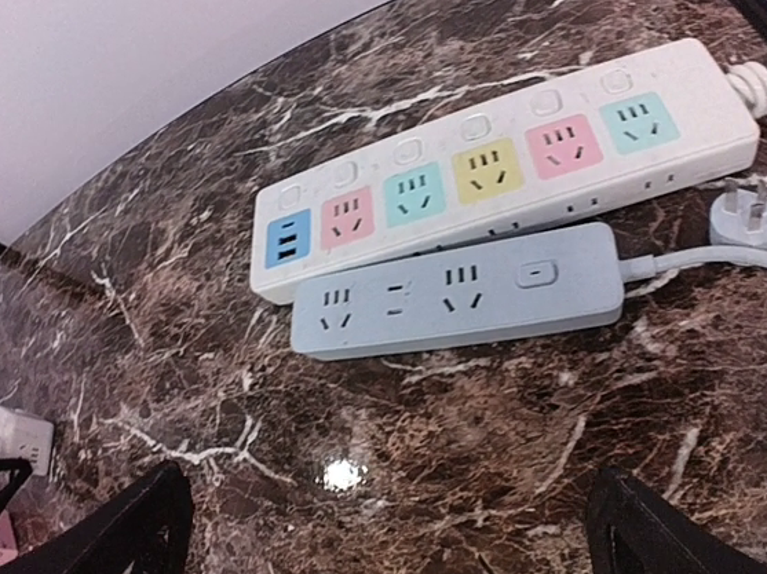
(1) To bring the loose grey three-pin plug toward the blue-grey strip @ (457, 291), should the gripper drag it rightward in the image?
A: yes B: no
Solution: B
(2) Suppose I rotate this shot 90° counterclockwise to make it portrait. Will the blue-grey strip @ (457, 291) sit higher or lower in the frame than the loose grey three-pin plug?
A: lower B: higher
Solution: A
(3) With the least rotation, the arm should get the white power strip @ (506, 181) off the edge of the image. Should the camera yaw right or left?
A: right B: left
Solution: B
(4) From the camera's perspective, should a hand pushing the white power strip @ (506, 181) sideways toward the gripper start on its right or left side?
A: left B: right
Solution: B
